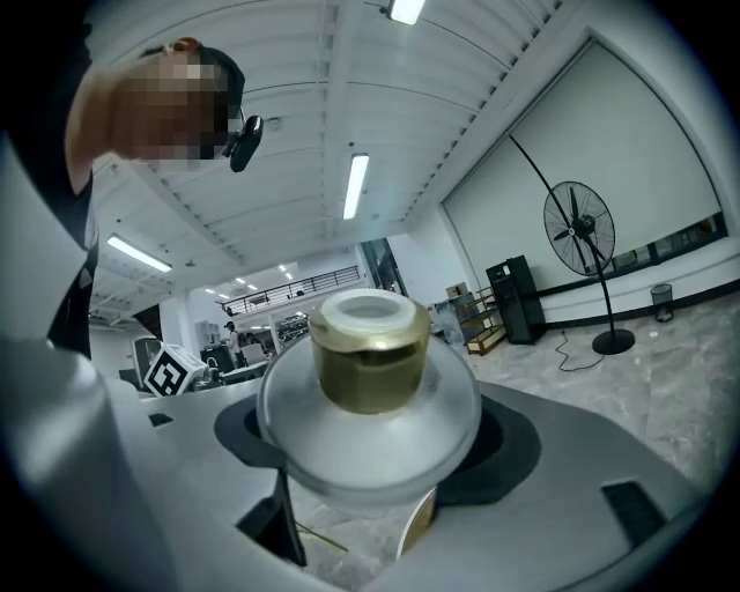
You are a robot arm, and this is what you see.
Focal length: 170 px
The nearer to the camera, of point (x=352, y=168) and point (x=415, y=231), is point (x=352, y=168).
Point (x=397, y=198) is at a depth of 3.19m.
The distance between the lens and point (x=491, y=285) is 2.06m.
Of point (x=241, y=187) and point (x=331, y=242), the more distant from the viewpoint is point (x=331, y=242).
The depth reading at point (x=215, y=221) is 1.99m.
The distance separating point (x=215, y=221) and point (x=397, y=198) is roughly 3.17m.
